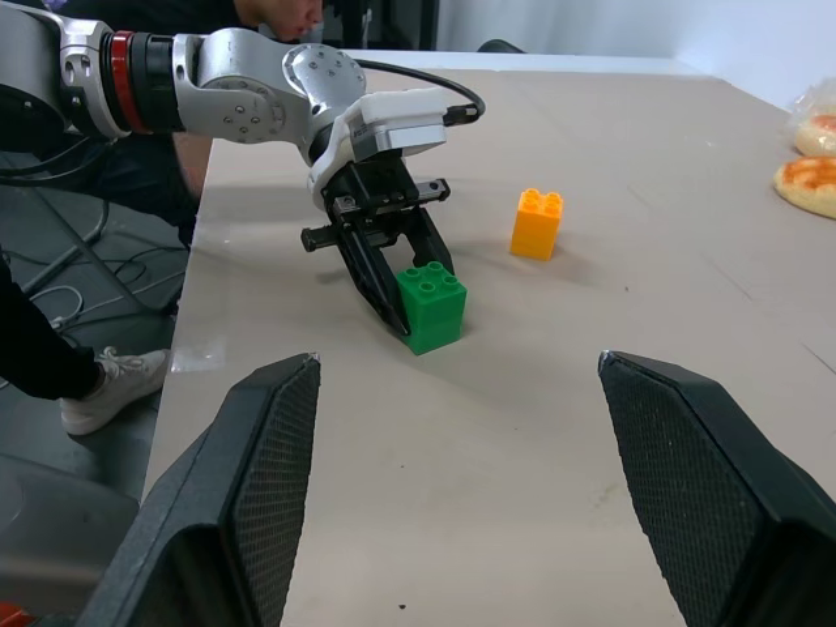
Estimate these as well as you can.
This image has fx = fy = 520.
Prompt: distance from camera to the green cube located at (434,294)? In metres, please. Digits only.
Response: 0.281

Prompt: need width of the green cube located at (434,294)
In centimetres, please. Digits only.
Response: 3.2

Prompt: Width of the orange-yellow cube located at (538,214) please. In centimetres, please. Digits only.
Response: 2.9

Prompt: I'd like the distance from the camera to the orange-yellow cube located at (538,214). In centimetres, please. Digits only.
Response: 36.0

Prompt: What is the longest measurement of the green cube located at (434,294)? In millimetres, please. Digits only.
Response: 47

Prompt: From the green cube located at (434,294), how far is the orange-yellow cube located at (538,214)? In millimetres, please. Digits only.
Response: 124

